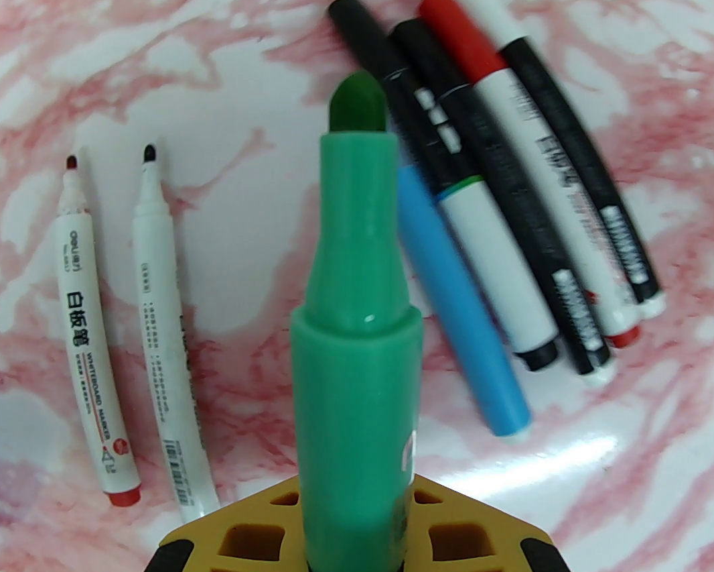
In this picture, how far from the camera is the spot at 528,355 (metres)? around 0.136 metres
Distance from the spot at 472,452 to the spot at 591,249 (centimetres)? around 8.1 centimetres
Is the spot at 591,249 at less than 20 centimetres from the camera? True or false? true
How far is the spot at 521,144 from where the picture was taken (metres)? around 0.137 metres
